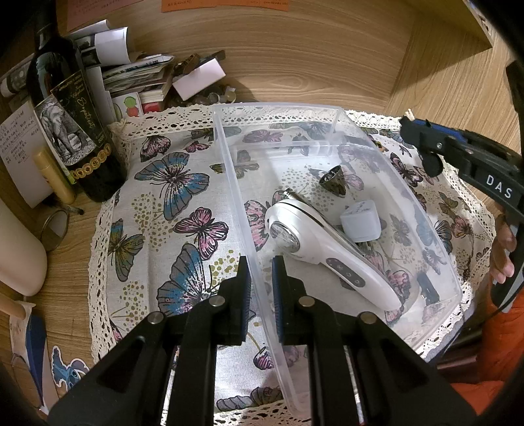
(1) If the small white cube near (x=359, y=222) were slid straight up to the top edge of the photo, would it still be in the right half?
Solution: yes
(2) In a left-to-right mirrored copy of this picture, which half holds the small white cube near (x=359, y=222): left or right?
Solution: left
